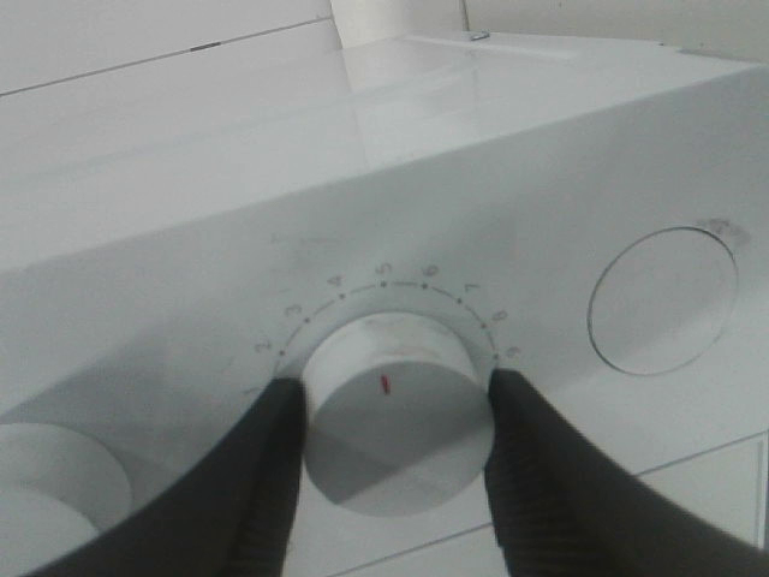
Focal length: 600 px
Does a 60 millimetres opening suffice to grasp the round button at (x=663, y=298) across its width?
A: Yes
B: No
A
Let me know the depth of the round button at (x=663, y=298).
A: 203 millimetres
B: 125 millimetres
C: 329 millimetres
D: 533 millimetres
B
